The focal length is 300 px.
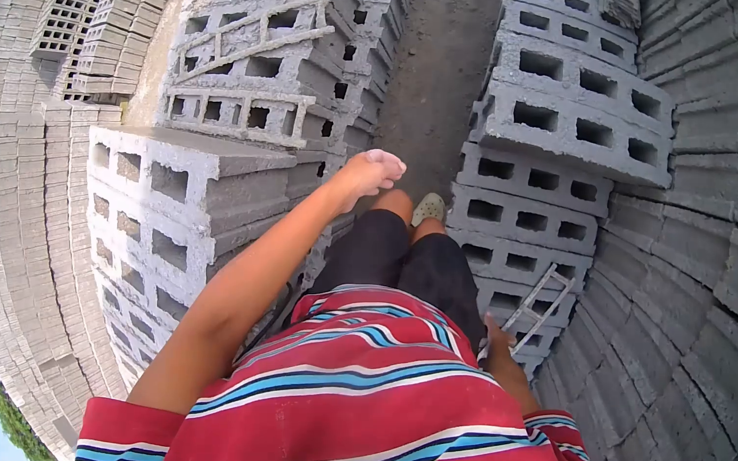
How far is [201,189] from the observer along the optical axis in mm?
302

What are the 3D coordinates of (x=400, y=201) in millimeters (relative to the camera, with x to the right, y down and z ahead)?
(66, -61, 639)

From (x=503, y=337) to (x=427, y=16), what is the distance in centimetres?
114.4

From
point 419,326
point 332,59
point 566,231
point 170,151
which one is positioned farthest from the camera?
point 566,231

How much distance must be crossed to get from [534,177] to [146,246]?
30.34 inches

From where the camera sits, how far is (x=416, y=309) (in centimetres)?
37.1

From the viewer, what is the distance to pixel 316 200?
33.2cm

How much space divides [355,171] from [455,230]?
1.302 feet

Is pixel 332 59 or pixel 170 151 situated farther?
pixel 332 59

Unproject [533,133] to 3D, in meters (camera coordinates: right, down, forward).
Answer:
(0.265, -0.154, 0.415)

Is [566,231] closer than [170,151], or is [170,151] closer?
[170,151]

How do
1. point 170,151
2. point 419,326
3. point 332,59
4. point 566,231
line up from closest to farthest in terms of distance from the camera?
point 419,326
point 170,151
point 332,59
point 566,231

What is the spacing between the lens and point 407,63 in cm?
101.4

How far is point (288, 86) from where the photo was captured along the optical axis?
1.514ft

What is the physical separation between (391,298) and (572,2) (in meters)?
0.856

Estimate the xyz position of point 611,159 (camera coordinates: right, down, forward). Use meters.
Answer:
(0.416, -0.118, 0.380)

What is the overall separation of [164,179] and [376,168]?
0.997 feet

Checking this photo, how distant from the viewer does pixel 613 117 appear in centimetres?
36.7

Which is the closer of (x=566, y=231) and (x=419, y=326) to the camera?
(x=419, y=326)

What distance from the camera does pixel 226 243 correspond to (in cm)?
34.2

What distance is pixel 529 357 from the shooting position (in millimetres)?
706

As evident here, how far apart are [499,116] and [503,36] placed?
5.82 inches

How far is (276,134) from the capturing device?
47.6 centimetres
